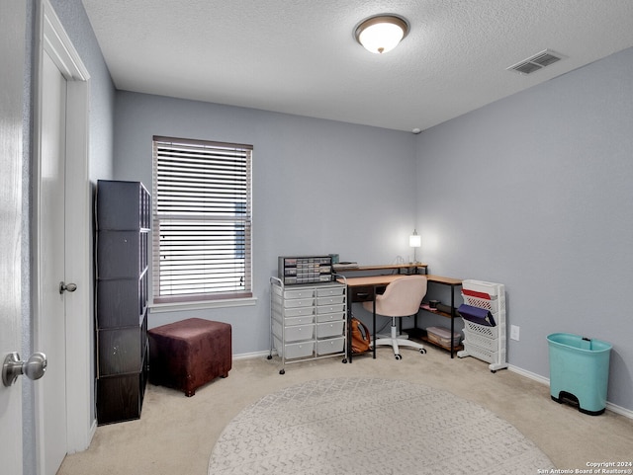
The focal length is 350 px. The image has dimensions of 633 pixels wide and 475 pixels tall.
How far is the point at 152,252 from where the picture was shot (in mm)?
3367

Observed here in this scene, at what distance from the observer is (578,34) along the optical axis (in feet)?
7.61

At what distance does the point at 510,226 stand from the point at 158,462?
3.36m

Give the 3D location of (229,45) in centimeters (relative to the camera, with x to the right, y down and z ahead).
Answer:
(-61, -134, 248)

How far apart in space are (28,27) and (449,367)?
3721 millimetres

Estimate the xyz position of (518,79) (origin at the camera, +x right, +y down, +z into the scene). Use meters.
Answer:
(1.72, -1.34, 3.02)

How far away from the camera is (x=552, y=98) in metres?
3.00

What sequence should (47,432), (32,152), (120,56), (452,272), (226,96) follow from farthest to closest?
(452,272)
(226,96)
(120,56)
(47,432)
(32,152)

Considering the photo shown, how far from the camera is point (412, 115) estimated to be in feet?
12.9

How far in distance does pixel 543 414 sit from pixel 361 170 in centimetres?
291

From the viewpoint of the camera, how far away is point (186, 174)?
3518mm

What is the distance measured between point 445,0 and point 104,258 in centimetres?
259

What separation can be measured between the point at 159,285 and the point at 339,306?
177cm

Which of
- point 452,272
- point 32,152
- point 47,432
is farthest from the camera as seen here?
point 452,272

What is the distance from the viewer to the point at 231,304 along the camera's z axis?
142 inches

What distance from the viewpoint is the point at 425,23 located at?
2.22 metres

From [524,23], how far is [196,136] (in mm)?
2817

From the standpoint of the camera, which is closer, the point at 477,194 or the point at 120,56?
the point at 120,56

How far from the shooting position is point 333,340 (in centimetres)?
355

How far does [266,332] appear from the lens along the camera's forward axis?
12.3ft

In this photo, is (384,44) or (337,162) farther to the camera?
(337,162)

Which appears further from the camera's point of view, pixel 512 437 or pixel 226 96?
pixel 226 96

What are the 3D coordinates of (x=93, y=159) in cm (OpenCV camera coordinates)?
(-145, -51, 231)
